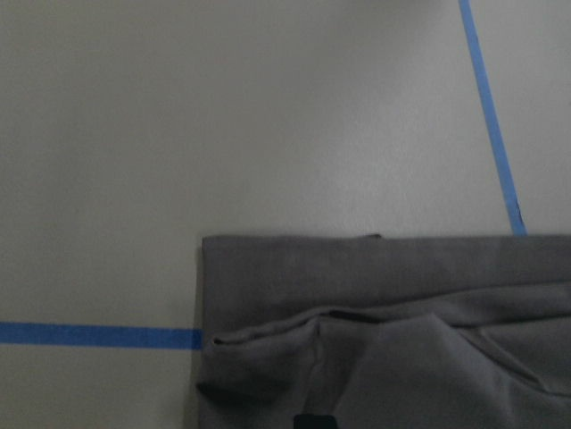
Q1. Estimate the camera's range to the spot at pixel (88, 41). I need it in cm.
A1. Around 25.3 centimeters.

Q2. distance from camera to the spot at pixel (461, 85) (cm)?
A2. Around 26.7 centimeters.

Q3. I want to know how far the spot at pixel (2, 379) is from the camera. I need it in cm.
A3. Around 17.7 centimeters.

Q4. From the camera, how far is the spot at pixel (268, 121) (cm)?
A4. Around 24.1 centimeters.

